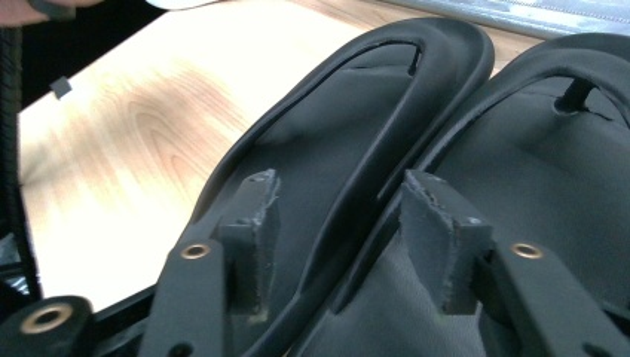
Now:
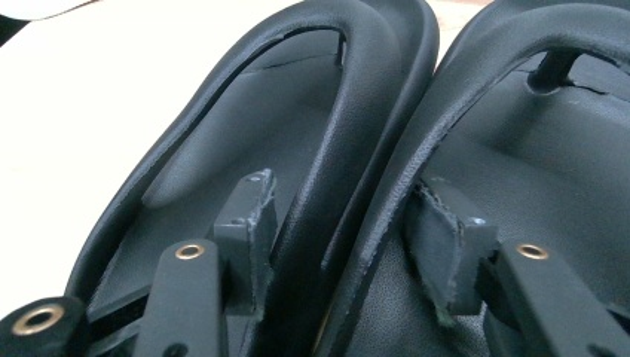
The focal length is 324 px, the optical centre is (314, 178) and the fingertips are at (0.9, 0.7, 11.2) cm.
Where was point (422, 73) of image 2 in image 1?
[473, 85]
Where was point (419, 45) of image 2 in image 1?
[476, 66]
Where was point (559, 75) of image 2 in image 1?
[578, 102]
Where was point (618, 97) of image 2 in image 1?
[620, 123]
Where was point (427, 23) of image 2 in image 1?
[485, 51]
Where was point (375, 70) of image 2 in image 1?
[437, 74]
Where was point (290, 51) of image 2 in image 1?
[381, 57]
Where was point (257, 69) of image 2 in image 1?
[353, 67]
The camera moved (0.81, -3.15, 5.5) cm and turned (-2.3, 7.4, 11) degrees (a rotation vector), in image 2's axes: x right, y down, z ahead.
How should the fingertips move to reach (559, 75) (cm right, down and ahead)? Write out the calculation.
In image 1: (578, 102)
Lens distortion: small
With the camera's turn undone = (578, 102) rotated by (2.3, -7.4, -11) degrees = (499, 54)
Shift in x = 499 - 559 = -60 px
Pixels from centre = 499 - 314 = 185 px
Depth = (focal length * move right - pixels from centre * move ahead) / shift = (324 * 0.81 - 185 * 5.5) / (-60) = (262.44 - 1017.5) / (-60) = -755.06 / (-60) = 12.6 cm
Right of the camera = (x - centre x) * depth / focal length = (559 - 314) * 12.6 / 324 = 9.5 cm
Down from the camera = (y - centre y) * depth / focal length = (75 - 178) * 12.6 / 324 = -4.0 cm
Offset = (right, down, depth) - fingertips = (9.5, -4.0, 12.6) - (0.9, 0.7, 11.2) = (8.6, -4.7, 1.4) cm
Between the fingers? no
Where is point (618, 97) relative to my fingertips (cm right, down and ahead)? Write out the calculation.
In image 1: (620, 123)
Lens distortion: small
With the camera's turn undone = (620, 123) rotated by (2.3, -7.4, -11) degrees = (537, 67)
Shift in x = 537 - 618 = -81 px
Pixels from centre = 537 - 314 = 223 px
Depth = (focal length * move right - pixels from centre * move ahead) / shift = (324 * 0.81 - 223 * 5.5) / (-81) = (262.44 - 1226.5) / (-81) = -964.06 / (-81) = 11.9 cm
Right of the camera = (x - centre x) * depth / focal length = (618 - 314) * 11.9 / 324 = 11.2 cm
Down from the camera = (y - centre y) * depth / focal length = (97 - 178) * 11.9 / 324 = -3.0 cm
Offset = (right, down, depth) - fingertips = (11.2, -3.0, 11.9) - (0.9, 0.7, 11.2) = (10.3, -3.7, 0.7) cm
Between the fingers? no
